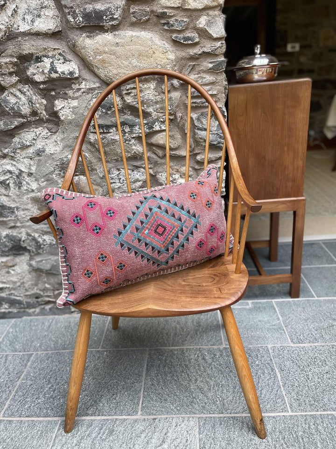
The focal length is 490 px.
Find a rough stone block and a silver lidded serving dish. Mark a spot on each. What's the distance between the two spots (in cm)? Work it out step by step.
Rough stone block: pixel (123, 51), depth ≈ 186.7 cm
Silver lidded serving dish: pixel (256, 68), depth ≈ 195.1 cm
Gap across the image ≈ 52.4 cm
Depth gap = 195.1 − 186.7 = 8.4 cm
Total distance = √(gap across the image² + depth gap²) = √(52.4² + 8.4²) = 53.1 cm
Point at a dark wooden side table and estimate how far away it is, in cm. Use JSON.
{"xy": [274, 160], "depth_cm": 201.5}
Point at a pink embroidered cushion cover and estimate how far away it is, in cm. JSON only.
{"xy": [135, 234], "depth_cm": 159.0}
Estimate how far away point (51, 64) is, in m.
1.87
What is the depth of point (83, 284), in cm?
156.1
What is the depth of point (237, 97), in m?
1.93
